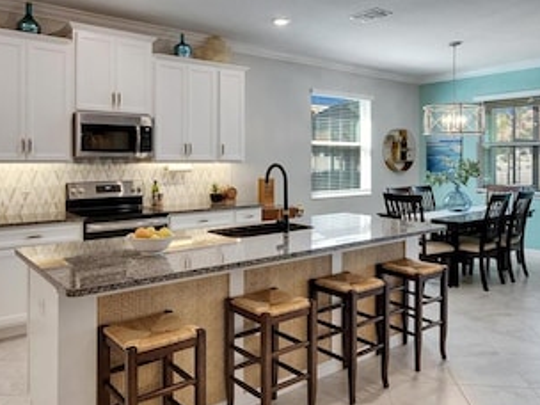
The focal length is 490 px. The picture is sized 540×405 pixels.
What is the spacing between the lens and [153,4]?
163 inches

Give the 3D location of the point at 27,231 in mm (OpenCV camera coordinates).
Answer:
(-1884, 212, 3810)

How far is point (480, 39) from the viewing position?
536cm

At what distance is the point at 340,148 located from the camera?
7.08m

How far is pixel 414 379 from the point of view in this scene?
3.28 meters

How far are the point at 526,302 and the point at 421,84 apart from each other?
13.9ft

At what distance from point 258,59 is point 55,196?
2851 millimetres

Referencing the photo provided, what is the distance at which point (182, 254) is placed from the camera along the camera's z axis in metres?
2.55

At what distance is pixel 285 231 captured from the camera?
336 centimetres

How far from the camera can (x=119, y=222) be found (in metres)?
4.15

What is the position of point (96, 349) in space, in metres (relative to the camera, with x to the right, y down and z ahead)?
(-0.77, 0.64, 2.25)

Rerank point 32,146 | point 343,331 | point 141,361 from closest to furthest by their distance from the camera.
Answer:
point 141,361 → point 343,331 → point 32,146

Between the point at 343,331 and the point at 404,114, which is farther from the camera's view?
the point at 404,114

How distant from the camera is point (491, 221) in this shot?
531 cm

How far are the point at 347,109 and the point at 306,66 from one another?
43.7 inches

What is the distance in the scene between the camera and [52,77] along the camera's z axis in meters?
4.01

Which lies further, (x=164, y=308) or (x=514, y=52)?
(x=514, y=52)

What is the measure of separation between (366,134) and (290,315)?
5.19m

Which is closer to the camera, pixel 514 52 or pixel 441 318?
pixel 441 318

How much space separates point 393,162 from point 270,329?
5549 mm

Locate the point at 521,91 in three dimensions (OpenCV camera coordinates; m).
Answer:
(3.53, -1.58, 6.76)

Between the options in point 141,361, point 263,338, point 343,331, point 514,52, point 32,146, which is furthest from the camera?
point 514,52

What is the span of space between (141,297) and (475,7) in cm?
374
